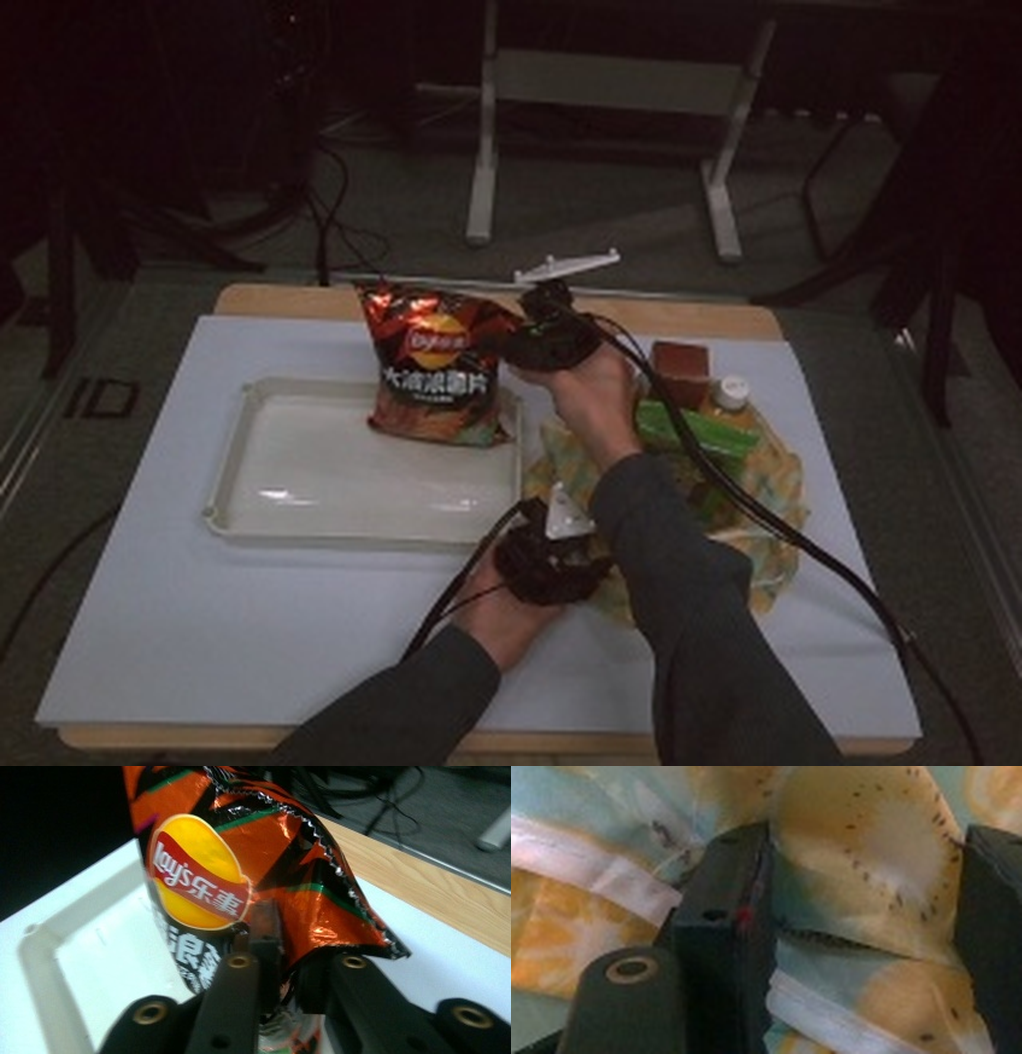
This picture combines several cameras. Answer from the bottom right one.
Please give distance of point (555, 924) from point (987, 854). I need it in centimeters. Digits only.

6.4

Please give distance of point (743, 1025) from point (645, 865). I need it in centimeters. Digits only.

2.9

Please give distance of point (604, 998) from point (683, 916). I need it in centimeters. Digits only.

1.3

